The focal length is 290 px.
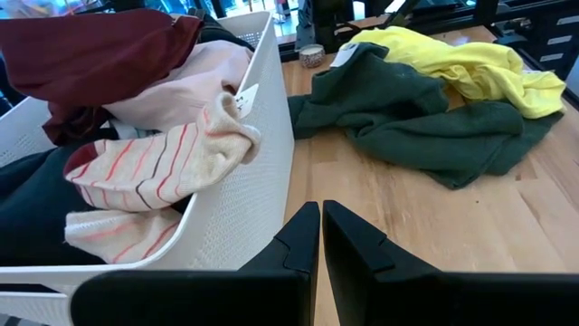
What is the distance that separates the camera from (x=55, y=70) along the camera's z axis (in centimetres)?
24.7

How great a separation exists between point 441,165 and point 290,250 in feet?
1.273

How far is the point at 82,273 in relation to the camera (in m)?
0.171

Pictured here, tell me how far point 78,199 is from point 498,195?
46.2 centimetres

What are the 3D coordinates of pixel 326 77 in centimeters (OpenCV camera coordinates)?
(5.4, -14.1, 46.6)

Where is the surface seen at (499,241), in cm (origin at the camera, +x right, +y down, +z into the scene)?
(23.6, 8.5, 32.9)

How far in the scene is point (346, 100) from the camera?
0.465 meters

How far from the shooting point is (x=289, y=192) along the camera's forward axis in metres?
0.451

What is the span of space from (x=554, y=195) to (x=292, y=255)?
42.8cm

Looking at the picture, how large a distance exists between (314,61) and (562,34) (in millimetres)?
576

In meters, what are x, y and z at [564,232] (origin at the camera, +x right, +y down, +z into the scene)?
(0.299, 0.073, 0.319)

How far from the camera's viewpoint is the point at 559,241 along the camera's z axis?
0.314 m

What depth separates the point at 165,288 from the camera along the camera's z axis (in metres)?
0.035

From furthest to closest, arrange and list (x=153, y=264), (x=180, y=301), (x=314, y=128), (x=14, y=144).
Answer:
(x=314, y=128), (x=14, y=144), (x=153, y=264), (x=180, y=301)

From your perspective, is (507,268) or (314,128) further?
(314,128)

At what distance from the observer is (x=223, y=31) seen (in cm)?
35.9

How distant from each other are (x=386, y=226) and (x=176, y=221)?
0.273 metres

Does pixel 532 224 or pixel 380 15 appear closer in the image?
pixel 532 224

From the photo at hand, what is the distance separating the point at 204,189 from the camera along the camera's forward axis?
18.5 centimetres

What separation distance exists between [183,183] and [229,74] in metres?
0.134

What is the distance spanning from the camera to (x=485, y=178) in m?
0.388

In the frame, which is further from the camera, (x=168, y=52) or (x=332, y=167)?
(x=332, y=167)

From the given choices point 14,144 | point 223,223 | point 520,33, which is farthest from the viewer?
point 520,33
